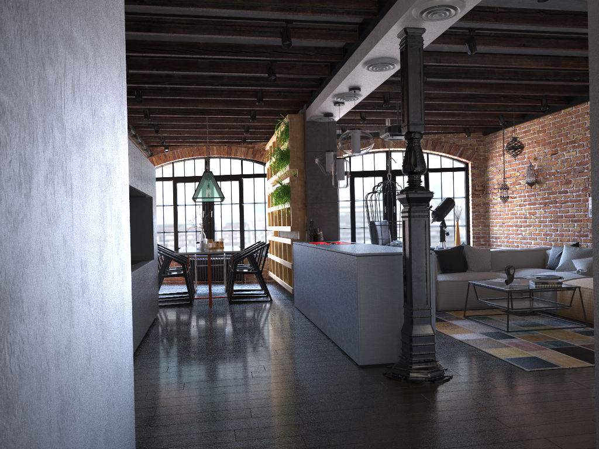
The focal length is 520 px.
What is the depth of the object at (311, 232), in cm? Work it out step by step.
Edges: (311, 219), (311, 242)
True span ~ 28.9 cm
Span in the image = 242 - 219 = 23 px
Depth = focal length * true span / span in the image = 520 * 28.9 / 23 = 653.4 cm
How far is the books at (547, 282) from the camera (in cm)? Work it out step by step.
Edges: (529, 282), (562, 282)
True span ~ 32.3 cm
Span in the image = 562 - 529 = 33 px
Depth = focal length * true span / span in the image = 520 * 32.3 / 33 = 509.0 cm
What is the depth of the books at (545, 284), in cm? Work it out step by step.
Edges: (529, 284), (562, 285)
True span ~ 32.2 cm
Span in the image = sqrt((562 - 529)**2 + (285 - 284)**2) = 33 px
Depth = focal length * true span / span in the image = 520 * 32.2 / 33 = 507.4 cm
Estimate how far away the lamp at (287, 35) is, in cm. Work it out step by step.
Edges: (286, 22), (287, 48)
True span ~ 21.0 cm
Span in the image = sqrt((287 - 286)**2 + (48 - 22)**2) = 26 px
Depth = focal length * true span / span in the image = 520 * 21.0 / 26 = 420.0 cm
